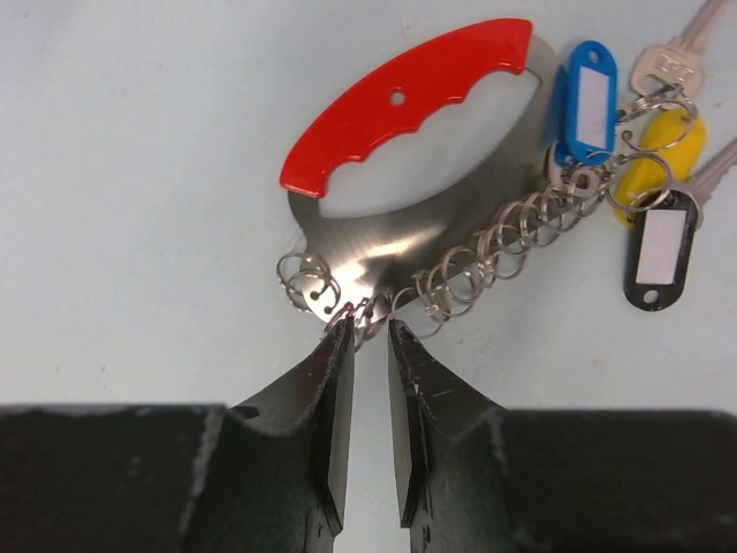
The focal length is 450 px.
- To push the red curved grip toward the blue tag at (590, 101), which side of the red curved grip does my hand go on, right or left, from the camera's view?
- Left.
- Pulling the black-framed tag at (656, 248) toward the side edge of the photo it's closest to: right or left?
- Right.
- Suppose you stand behind the camera facing the same way. Which shoulder, left or right, is the yellow tag at (663, 139) closer to?
- Right.
- If I put my fingers on the right side of the blue tag at (590, 101), from the camera's view, are they between the blue tag at (590, 101) and the red curved grip?
- No.
- For someone behind the camera facing the same way, is the yellow tag at (663, 139) on their left-hand side?
- No.
